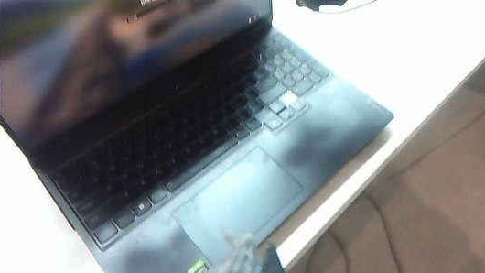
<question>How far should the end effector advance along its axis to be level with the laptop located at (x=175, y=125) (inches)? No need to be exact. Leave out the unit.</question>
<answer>14</answer>
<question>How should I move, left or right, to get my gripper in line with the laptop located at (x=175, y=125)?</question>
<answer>left</answer>
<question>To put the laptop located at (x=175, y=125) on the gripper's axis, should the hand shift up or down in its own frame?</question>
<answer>down</answer>
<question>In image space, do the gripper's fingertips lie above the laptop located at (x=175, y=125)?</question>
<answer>no</answer>
